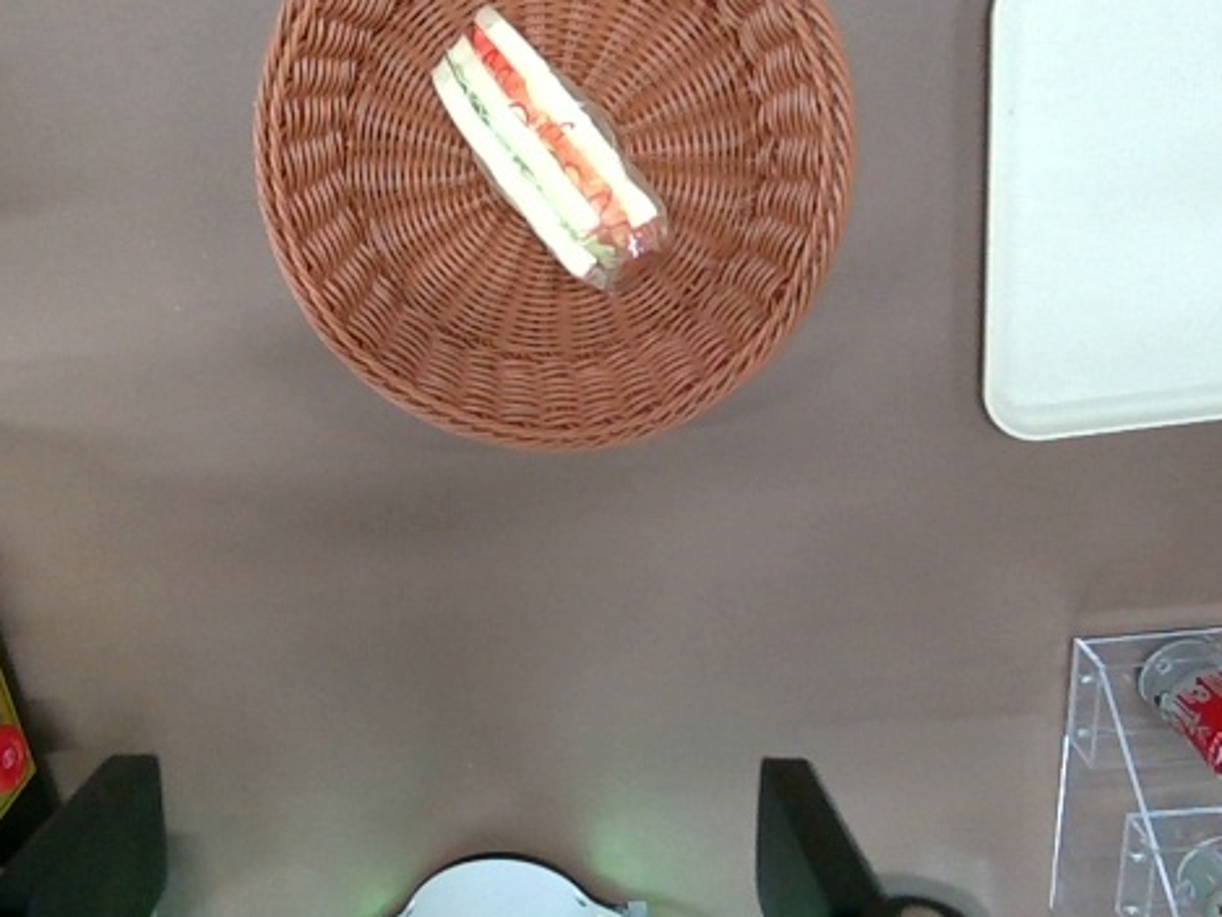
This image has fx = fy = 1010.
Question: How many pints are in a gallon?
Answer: There are eight pints in a gallon.

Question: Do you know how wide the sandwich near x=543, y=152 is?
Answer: About 51 mm.

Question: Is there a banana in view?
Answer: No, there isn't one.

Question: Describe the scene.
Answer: A wrapped sandwich lies in a round wicker basket on a brownish-grey surface, with a pale tray to the right. A clear rack holding a red can is at the lower right, and dark gripper fingers show along the bottom. Part of something yellow with a red button is at the left edge.

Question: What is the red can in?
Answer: A clear plastic rack.

